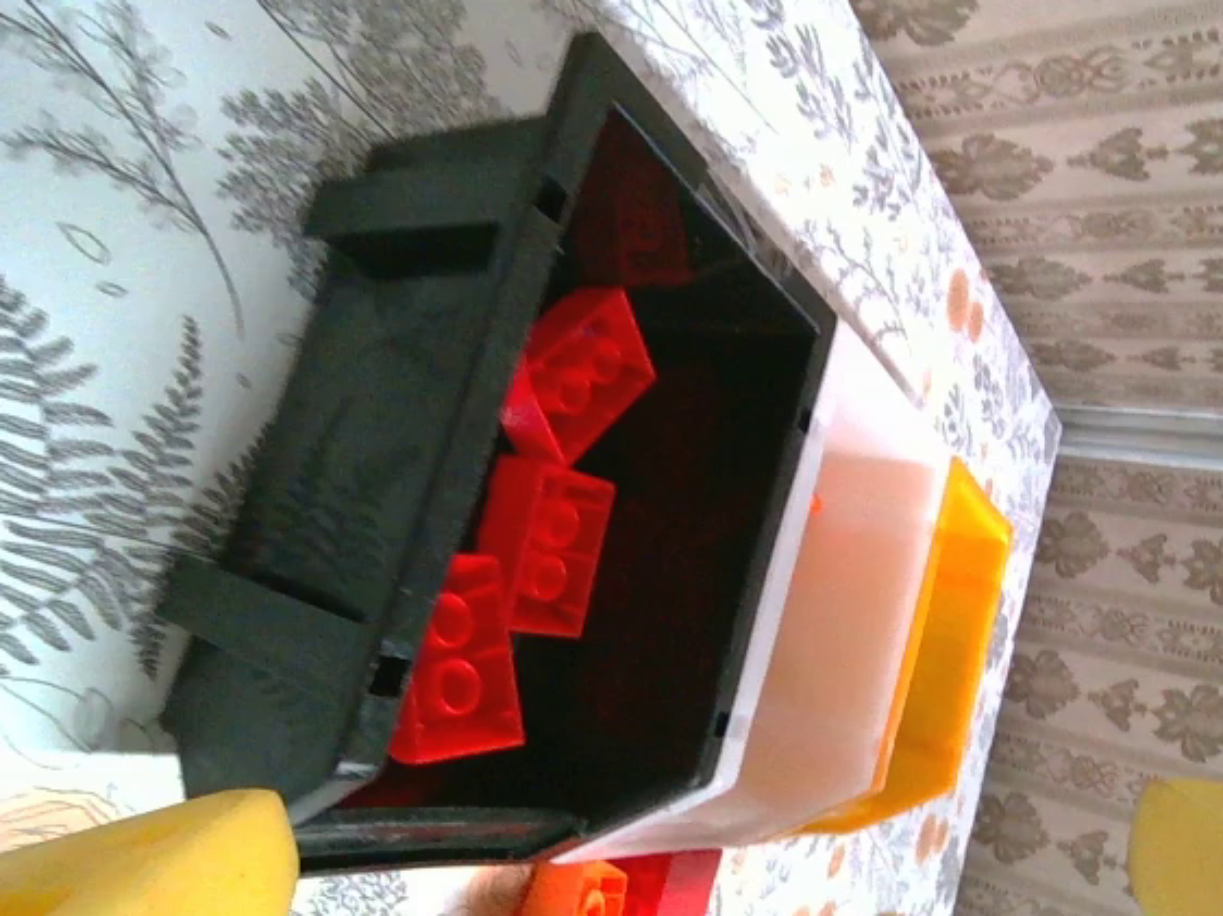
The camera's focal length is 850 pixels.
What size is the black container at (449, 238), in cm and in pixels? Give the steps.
Physical span ≈ 18.7 cm
Opposite edges: (387, 865), (617, 58)
Apparent span = sqrt((617 - 387)^2 + (865 - 58)^2) = 839 px
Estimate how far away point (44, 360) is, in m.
0.160
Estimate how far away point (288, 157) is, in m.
0.192
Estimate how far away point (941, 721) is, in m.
0.431
